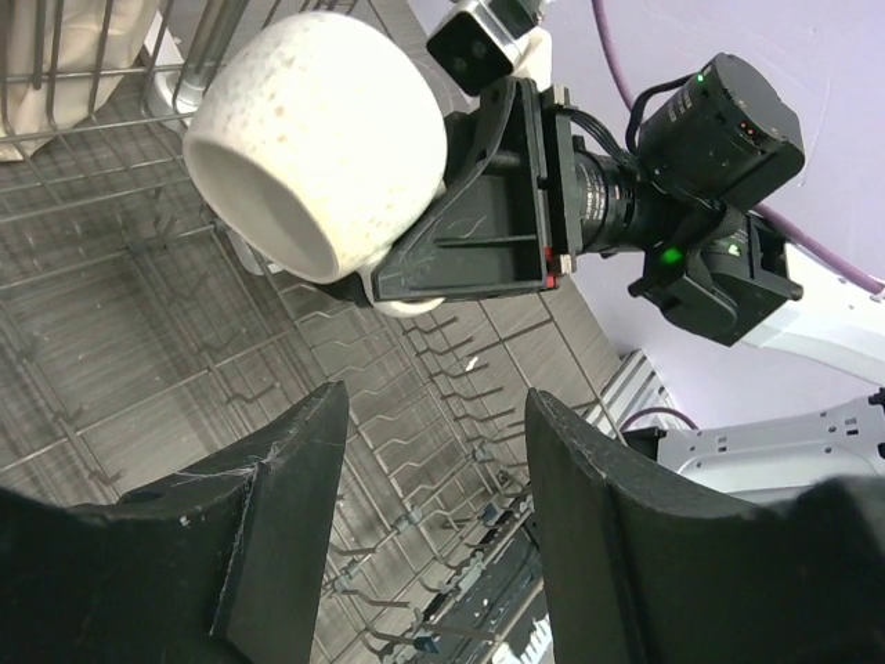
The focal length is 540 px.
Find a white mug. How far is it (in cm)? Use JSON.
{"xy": [314, 139], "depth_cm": 18.2}
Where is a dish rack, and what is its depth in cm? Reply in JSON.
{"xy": [148, 352], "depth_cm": 42.6}
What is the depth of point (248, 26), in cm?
59.3
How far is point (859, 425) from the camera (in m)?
0.429
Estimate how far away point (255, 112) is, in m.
0.179
